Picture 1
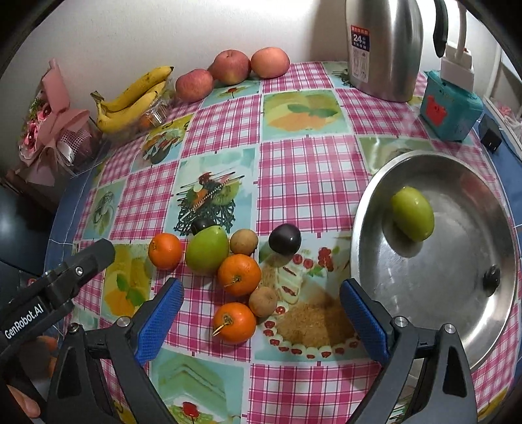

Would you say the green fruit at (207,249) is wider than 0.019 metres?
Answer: yes
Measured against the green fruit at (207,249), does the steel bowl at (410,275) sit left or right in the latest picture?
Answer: right
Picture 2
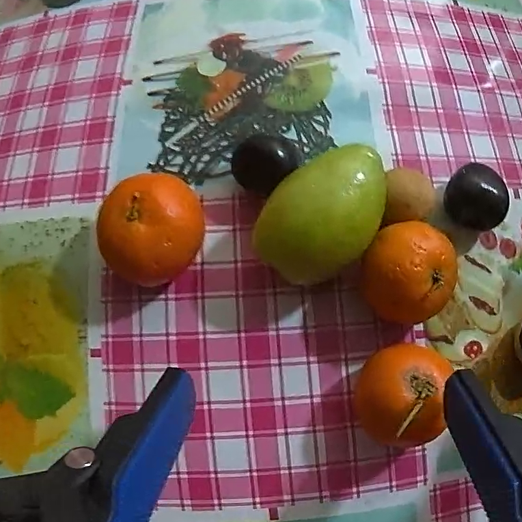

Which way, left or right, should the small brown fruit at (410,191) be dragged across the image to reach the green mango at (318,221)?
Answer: left
